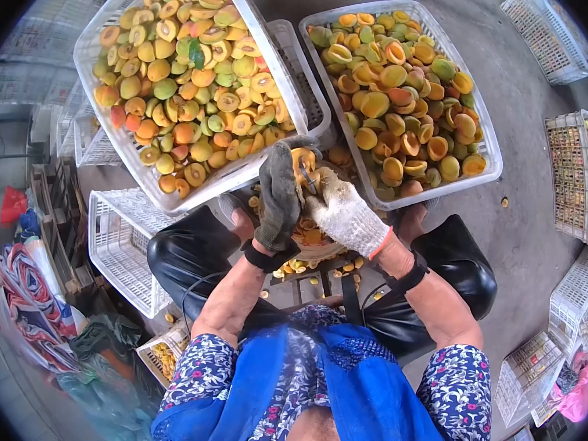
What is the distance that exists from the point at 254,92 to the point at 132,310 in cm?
149.7

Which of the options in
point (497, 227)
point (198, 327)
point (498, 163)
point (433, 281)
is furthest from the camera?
point (497, 227)

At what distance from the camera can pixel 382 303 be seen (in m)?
0.42

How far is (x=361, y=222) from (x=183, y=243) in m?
0.34

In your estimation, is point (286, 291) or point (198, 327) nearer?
point (198, 327)

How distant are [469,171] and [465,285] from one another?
1.013 ft

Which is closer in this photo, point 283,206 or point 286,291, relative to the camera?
point 283,206

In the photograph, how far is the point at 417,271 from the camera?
25.8 cm

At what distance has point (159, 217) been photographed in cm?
75.3

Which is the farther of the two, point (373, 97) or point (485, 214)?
point (485, 214)

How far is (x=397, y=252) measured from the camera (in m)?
0.26

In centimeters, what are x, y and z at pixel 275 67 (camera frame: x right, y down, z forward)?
(-2.6, -21.6, 26.7)

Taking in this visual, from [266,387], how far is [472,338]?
10.90 inches

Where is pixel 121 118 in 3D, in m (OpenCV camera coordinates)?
(-0.365, -0.221, 0.340)

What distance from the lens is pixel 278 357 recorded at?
235 millimetres

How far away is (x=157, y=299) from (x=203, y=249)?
17.44 inches

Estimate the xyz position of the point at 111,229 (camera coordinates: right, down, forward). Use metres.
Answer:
(-0.936, 0.037, 0.886)

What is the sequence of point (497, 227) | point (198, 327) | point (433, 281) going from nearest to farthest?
point (433, 281) → point (198, 327) → point (497, 227)

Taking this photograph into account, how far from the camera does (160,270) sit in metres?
0.39

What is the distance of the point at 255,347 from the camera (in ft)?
0.82

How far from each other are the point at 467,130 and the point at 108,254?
1.49 meters

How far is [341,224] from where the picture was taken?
0.27 metres

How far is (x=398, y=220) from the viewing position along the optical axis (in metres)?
0.67
